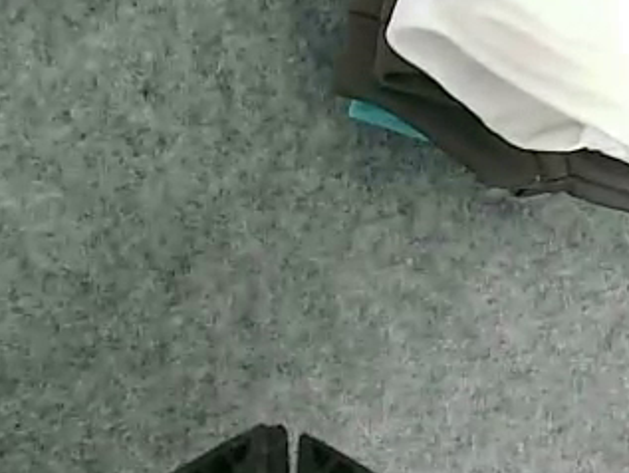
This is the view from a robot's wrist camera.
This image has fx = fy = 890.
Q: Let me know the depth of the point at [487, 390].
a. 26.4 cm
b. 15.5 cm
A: a. 26.4 cm
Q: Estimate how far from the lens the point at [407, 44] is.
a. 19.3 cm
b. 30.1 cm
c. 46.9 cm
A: a. 19.3 cm
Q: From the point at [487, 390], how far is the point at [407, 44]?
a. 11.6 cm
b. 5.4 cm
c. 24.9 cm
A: a. 11.6 cm
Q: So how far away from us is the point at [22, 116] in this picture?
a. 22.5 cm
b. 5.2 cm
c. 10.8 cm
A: a. 22.5 cm
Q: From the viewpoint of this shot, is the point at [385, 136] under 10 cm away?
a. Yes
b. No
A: b. No
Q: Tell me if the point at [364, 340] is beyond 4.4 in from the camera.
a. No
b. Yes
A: b. Yes
